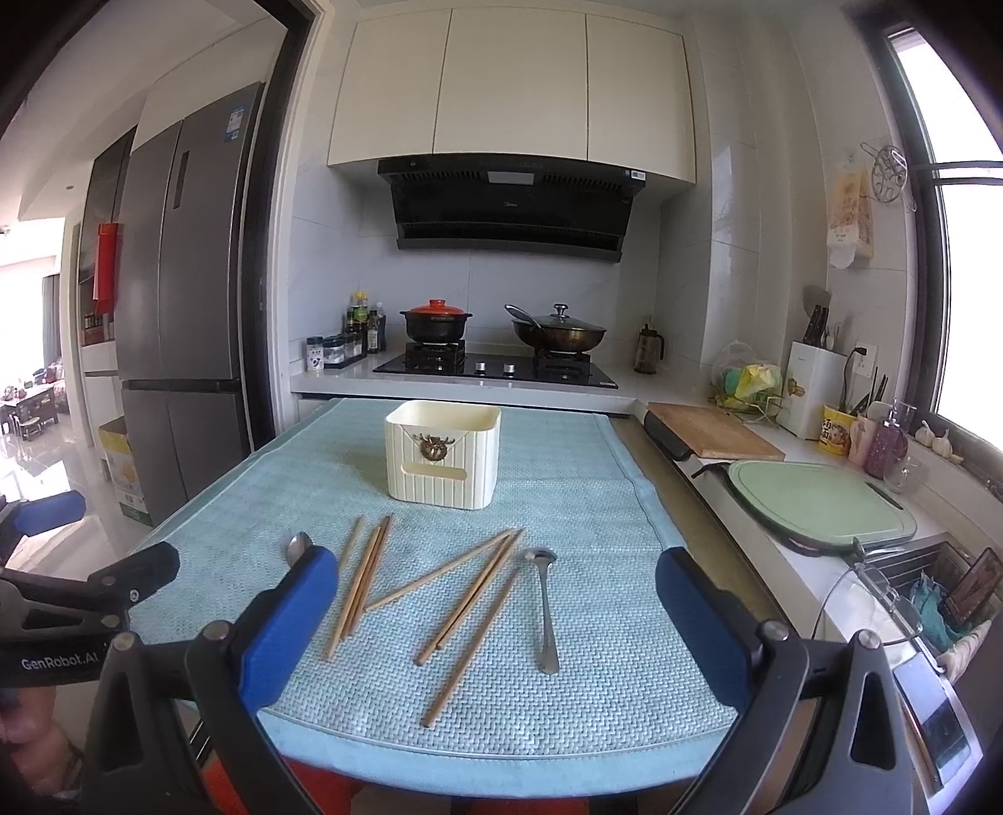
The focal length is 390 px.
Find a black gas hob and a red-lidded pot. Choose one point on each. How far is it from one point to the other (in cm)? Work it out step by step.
Black gas hob: pixel (437, 360), depth: about 127.6 cm
Red-lidded pot: pixel (437, 321), depth: about 123.7 cm
Difference across the image: about 12.8 cm
Depth difference = 127.6 - 123.7 = 3.9 cm
Total distance = sqrt(difference across the image^2 + depth difference^2) = sqrt(12.8^2 + 3.9^2) = 13.4 cm
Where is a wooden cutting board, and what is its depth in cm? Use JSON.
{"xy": [708, 431], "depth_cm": 72.3}
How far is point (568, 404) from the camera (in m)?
1.052
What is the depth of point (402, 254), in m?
1.477
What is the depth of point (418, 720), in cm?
24.5
